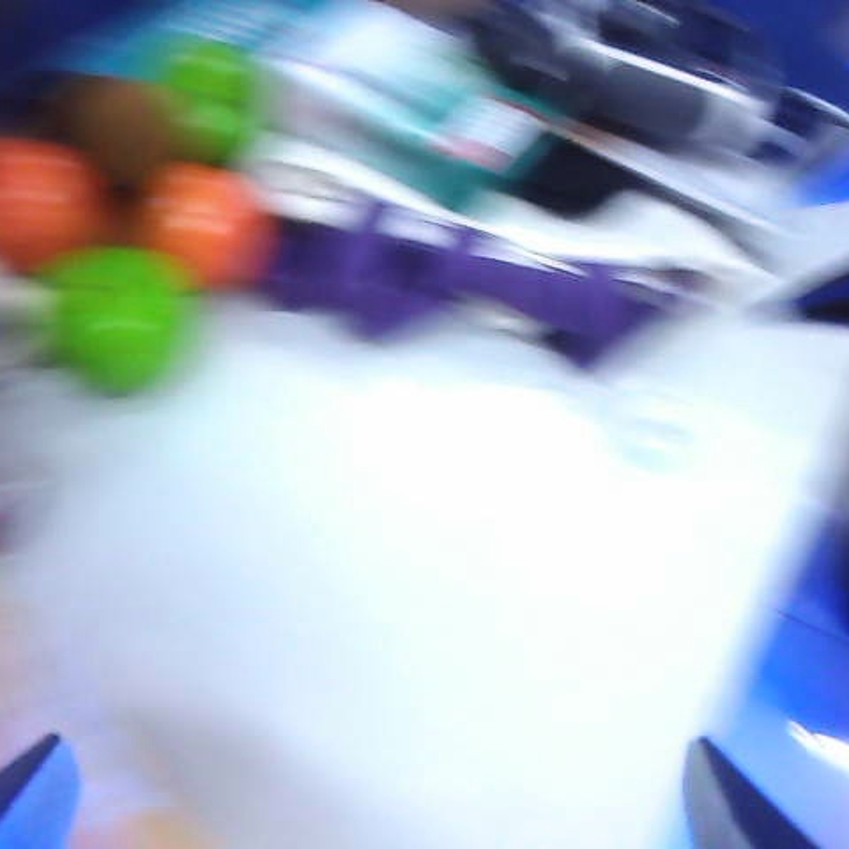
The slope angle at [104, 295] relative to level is 17 degrees.
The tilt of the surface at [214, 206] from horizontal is 47 degrees.
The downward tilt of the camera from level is 54 degrees.
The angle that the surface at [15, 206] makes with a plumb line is 42 degrees.
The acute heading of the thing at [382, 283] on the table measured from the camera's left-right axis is 8 degrees.
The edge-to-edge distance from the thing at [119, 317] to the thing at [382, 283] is 4.2 cm.
